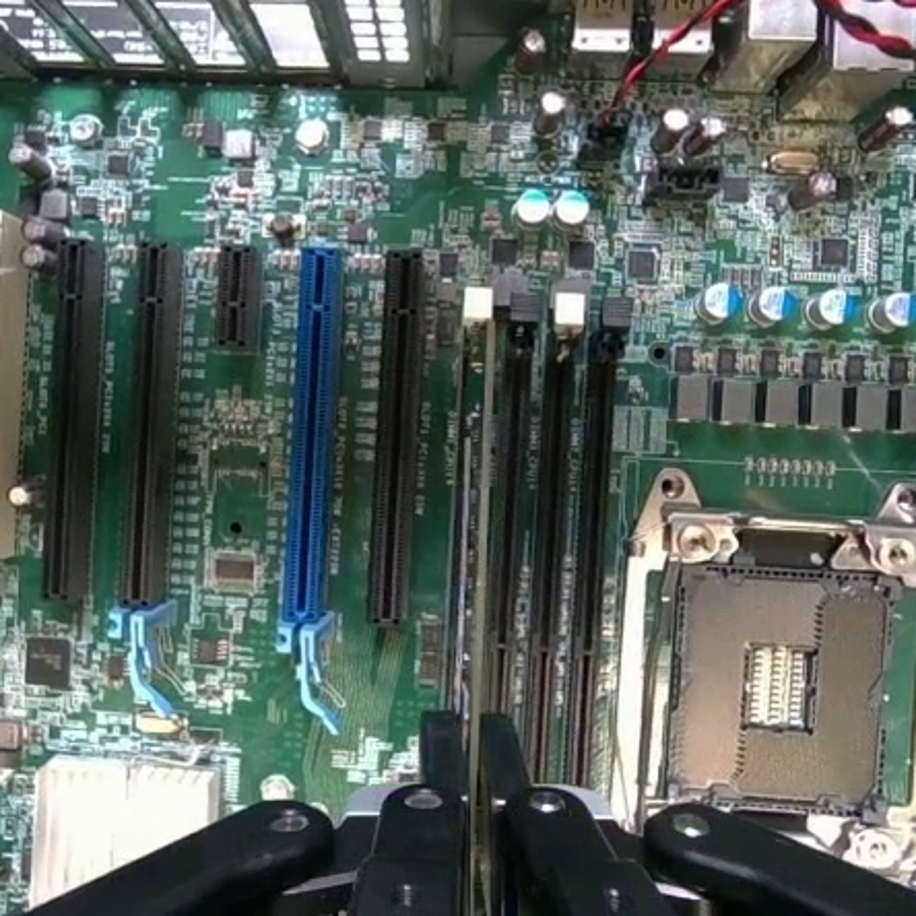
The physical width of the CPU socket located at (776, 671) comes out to 5 cm.
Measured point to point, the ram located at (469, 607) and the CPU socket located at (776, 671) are 8 cm apart.
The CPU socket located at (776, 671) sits 20 cm from the camera.
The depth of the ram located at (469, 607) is 20 cm.
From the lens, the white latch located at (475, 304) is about 18 cm away.
